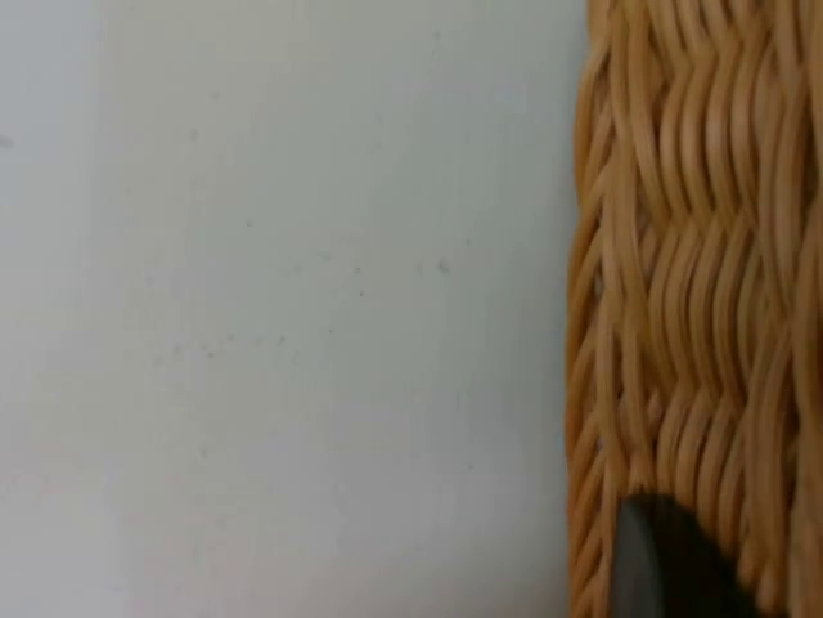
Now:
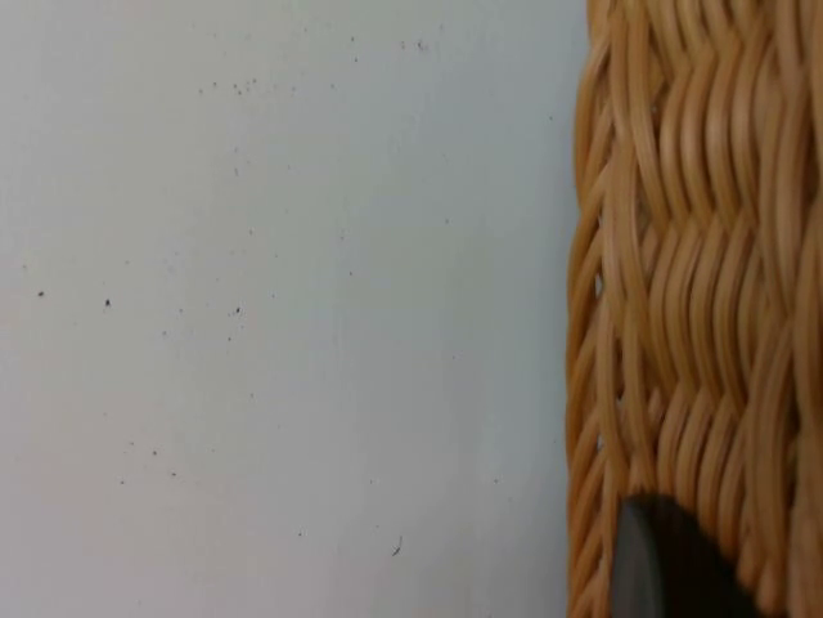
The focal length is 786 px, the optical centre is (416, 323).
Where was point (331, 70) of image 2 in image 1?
[333, 303]
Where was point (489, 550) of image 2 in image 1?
out of view
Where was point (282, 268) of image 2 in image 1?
[258, 566]
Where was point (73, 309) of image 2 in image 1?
out of view
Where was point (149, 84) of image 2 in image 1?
[86, 356]
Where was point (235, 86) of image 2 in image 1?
[206, 342]
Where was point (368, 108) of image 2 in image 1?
[379, 344]
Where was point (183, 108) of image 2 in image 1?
[132, 381]
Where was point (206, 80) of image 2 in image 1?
[166, 339]
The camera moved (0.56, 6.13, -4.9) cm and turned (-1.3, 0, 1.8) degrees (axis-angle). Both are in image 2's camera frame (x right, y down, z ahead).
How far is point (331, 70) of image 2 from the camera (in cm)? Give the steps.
In image 1: (333, 303)
Lens distortion: small
Corrected for the turn = (333, 303) rotated by (1.3, 0, -1.8) degrees = (332, 288)
Shift in y = 288 − 70 = 218 px
Pixels from centre = 288 − 323 = -35 px
Depth = (focal length × move down − pixels from centre × move ahead) / shift = (786 × 6.13 − (-35) × (-4.9)) / 218 = (4818.18 − 171.5) / 218 = 4646.68 / 218 = 21.3 cm
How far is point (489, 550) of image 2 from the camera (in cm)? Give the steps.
In image 1: out of view, so can't triangulate
Depth ≈ 25.9 cm
